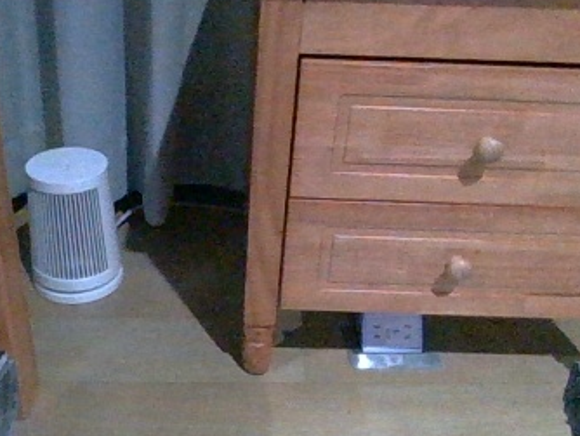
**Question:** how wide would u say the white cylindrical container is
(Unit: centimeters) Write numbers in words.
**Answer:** twelve centimetres

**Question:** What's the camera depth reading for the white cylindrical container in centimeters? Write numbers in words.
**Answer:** ninety-four centimetres

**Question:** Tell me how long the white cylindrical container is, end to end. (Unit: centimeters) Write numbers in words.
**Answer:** twenty-two centimetres

